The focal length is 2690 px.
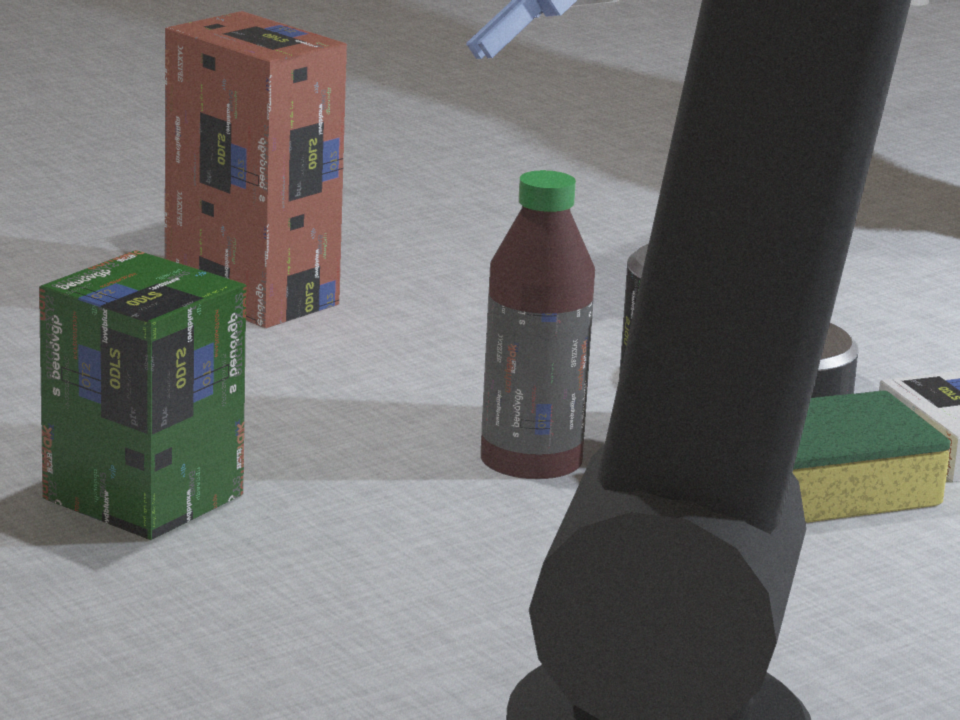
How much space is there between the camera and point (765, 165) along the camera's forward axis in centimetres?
103.0

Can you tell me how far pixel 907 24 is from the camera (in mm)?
2399

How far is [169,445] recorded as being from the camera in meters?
1.369

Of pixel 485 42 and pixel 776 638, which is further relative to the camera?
pixel 485 42

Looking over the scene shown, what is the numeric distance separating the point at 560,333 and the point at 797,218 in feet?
1.339

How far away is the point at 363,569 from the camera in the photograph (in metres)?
1.359

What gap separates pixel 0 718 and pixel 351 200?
742 mm

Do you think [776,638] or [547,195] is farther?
[547,195]

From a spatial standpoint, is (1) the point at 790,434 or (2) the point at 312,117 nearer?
(1) the point at 790,434

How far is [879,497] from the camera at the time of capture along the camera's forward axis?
4.731ft

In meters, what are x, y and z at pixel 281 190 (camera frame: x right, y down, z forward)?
(-0.120, -0.102, 1.628)

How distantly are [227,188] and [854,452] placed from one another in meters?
0.442

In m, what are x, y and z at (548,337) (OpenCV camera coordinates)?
(0.037, -0.012, 1.437)

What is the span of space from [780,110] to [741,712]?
0.900 ft

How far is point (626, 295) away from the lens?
4.873 feet

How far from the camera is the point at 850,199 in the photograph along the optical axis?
41.38 inches

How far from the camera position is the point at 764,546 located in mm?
1100

